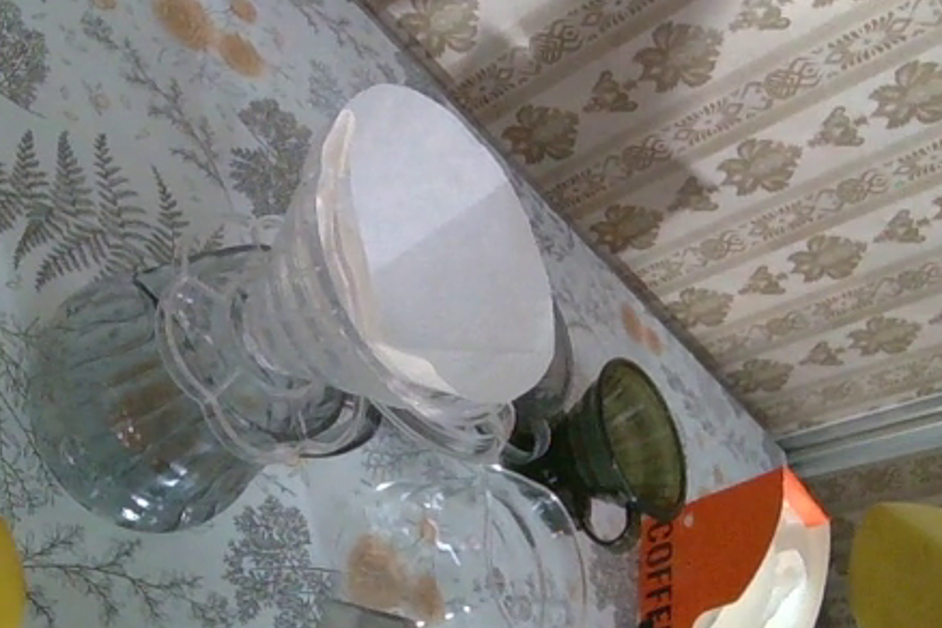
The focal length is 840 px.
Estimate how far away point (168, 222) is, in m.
0.42
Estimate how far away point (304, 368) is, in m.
0.27
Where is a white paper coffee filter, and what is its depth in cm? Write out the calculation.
Position in the image: (422, 218)
Edge pixels: (376, 86), (481, 400)
Size in the image = √((481 - 376)² + (400 - 86)²) = 331 px
Real size ≈ 10.1 cm
Distance from the camera = focal length · real size / size in the image = 840 · 10.1 / 331 = 25.6 cm
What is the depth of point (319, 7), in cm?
59.9
